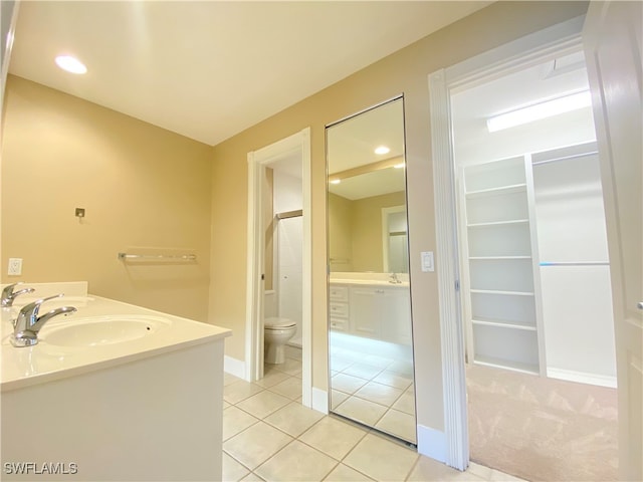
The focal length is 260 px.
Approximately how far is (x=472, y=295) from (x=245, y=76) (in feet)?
9.90

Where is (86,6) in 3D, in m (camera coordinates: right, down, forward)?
(-1.22, -1.22, 1.36)

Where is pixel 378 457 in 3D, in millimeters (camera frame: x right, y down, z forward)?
(306, 1168, 1410)

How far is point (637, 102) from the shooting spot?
0.79 metres

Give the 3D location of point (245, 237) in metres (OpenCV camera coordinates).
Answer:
(-0.74, -0.03, 2.54)

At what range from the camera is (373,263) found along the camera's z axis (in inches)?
82.0

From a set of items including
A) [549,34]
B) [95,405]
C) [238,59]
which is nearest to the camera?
[95,405]

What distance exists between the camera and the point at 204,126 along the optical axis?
2557 millimetres

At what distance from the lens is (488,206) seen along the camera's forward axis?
9.52ft

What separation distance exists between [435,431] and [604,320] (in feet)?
6.79

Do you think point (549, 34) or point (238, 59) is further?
point (238, 59)

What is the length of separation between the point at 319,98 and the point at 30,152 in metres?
2.12

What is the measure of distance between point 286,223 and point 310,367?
2.14 m

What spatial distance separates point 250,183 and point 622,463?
275 centimetres

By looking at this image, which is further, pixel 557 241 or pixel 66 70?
pixel 557 241

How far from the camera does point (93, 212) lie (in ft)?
6.97

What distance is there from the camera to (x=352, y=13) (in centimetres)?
142

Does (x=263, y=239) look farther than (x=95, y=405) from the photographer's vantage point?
Yes

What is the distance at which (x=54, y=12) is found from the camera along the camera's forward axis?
1385mm

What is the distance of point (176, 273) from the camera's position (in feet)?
8.52

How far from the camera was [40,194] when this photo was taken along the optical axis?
1.89 meters

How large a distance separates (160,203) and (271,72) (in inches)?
63.0

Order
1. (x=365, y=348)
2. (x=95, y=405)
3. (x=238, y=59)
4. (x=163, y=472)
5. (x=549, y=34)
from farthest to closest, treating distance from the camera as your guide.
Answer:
1. (x=365, y=348)
2. (x=238, y=59)
3. (x=549, y=34)
4. (x=163, y=472)
5. (x=95, y=405)
